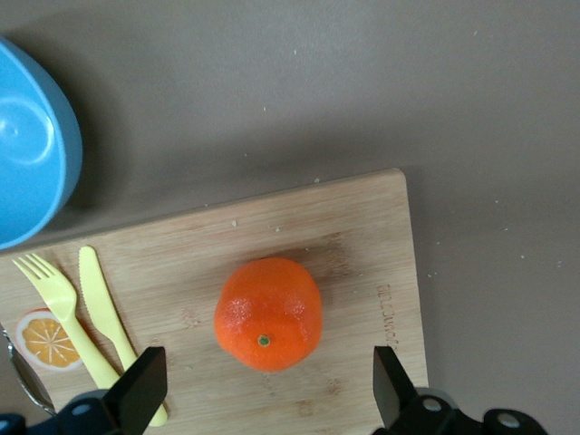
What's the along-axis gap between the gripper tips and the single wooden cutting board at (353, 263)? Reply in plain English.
To be level with the single wooden cutting board at (353, 263), the gripper must still advance 100mm.
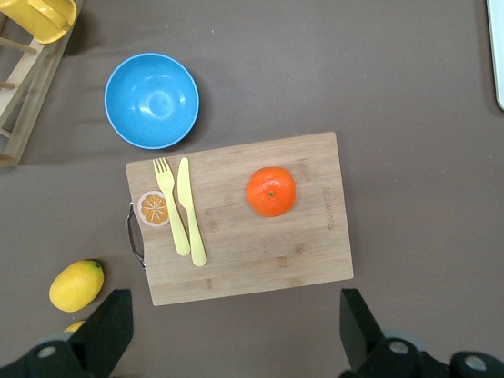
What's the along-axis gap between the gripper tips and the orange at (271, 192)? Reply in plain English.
To be level with the orange at (271, 192), the gripper must still advance 326mm.
